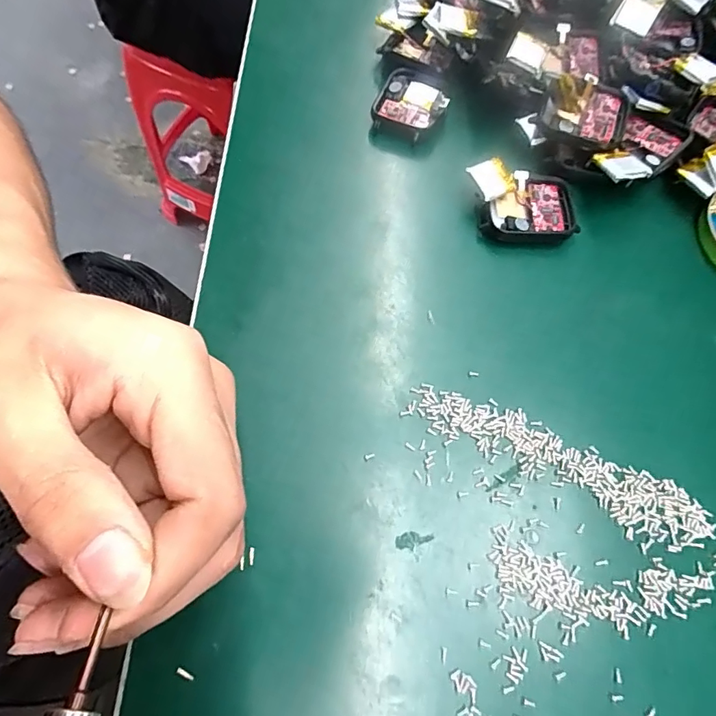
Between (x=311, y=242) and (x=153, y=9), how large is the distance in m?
0.565

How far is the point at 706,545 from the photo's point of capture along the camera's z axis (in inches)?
7.37

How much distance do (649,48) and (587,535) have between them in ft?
0.831

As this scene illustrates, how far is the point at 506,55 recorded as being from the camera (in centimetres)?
25.7

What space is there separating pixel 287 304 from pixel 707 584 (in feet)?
0.668

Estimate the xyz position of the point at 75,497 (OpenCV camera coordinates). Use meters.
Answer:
(-0.062, 0.031, 0.106)

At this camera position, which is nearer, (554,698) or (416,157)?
(554,698)

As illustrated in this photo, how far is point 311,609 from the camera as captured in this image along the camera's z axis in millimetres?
178

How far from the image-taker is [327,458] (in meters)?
0.199

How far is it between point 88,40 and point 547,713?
1747 mm

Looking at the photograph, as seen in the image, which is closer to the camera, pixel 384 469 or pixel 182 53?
pixel 384 469

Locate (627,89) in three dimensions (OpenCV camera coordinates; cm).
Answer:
(13.8, -13.8, 24.8)

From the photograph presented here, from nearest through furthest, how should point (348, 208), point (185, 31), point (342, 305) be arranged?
point (342, 305)
point (348, 208)
point (185, 31)

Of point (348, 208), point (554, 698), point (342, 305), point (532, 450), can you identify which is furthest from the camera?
point (348, 208)

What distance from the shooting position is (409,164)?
26.6 cm

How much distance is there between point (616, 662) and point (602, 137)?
0.768ft

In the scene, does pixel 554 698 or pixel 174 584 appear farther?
pixel 554 698

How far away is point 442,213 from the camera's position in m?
0.250

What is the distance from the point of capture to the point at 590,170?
0.252 metres

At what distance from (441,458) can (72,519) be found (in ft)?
0.444

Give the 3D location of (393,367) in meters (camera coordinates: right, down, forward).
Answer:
(0.016, 0.004, 0.215)

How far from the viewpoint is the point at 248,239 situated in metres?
0.239

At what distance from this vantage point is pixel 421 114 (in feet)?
0.876
